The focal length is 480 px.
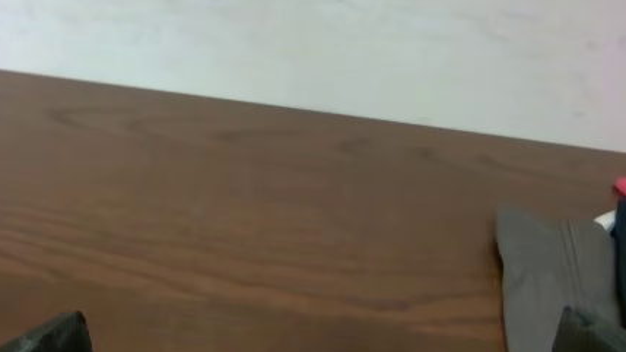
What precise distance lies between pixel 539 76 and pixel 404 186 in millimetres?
244

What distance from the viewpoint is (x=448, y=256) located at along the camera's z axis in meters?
0.39

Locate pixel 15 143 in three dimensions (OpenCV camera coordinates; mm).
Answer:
(-297, -32, 473)

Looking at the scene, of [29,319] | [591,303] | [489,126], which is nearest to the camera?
[29,319]

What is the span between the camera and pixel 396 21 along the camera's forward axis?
21.88 inches

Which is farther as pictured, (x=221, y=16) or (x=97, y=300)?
(x=221, y=16)

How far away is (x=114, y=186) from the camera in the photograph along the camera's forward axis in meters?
0.43

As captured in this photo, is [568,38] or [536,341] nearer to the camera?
[536,341]

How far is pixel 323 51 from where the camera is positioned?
580mm

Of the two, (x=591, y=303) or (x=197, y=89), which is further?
(x=197, y=89)

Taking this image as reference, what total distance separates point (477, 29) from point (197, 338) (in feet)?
1.51

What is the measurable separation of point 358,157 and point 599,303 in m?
0.27

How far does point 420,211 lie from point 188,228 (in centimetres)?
21.1

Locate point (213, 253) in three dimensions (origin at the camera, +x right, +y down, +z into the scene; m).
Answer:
(-0.076, 0.060, 0.365)

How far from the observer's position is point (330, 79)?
23.53 inches

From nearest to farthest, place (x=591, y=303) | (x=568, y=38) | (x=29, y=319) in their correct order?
(x=29, y=319)
(x=591, y=303)
(x=568, y=38)

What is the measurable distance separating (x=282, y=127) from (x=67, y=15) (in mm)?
304

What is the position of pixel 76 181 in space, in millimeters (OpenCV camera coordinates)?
(-213, 5, 427)

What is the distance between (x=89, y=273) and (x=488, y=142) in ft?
1.54

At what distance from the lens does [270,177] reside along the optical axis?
469mm

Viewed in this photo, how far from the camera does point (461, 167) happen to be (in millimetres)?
528

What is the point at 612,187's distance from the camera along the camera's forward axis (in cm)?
52.4

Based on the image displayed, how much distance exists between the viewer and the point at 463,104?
599 millimetres
